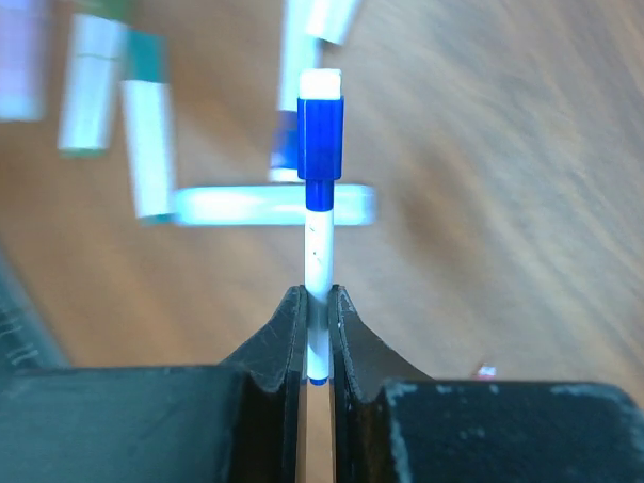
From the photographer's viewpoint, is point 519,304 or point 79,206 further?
point 79,206

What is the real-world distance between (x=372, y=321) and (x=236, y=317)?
97 mm

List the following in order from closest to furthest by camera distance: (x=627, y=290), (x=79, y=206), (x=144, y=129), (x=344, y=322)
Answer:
(x=344, y=322), (x=627, y=290), (x=144, y=129), (x=79, y=206)

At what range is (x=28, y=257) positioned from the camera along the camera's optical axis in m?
0.351

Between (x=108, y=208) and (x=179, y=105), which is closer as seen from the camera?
(x=179, y=105)

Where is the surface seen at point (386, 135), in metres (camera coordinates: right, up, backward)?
(0.038, 0.062, -0.246)

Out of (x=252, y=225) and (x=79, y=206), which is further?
(x=79, y=206)

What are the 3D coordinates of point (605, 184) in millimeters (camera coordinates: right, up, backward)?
(147, 29, -215)

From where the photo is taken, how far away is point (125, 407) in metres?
0.032

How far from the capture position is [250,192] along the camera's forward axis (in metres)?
0.261

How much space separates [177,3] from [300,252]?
183 mm

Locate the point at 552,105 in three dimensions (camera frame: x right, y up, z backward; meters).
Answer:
(0.121, 0.072, -0.218)

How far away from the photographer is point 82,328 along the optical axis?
343mm

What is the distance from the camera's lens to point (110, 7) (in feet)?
0.959

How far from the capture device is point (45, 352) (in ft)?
1.174

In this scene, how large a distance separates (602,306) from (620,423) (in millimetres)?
232

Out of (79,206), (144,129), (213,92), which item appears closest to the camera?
(213,92)

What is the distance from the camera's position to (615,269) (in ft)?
0.718

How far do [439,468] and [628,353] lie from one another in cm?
25.2

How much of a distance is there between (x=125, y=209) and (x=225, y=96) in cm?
11.6

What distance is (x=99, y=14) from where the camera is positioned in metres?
0.296

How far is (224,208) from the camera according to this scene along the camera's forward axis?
266mm

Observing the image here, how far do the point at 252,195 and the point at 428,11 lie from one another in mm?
145
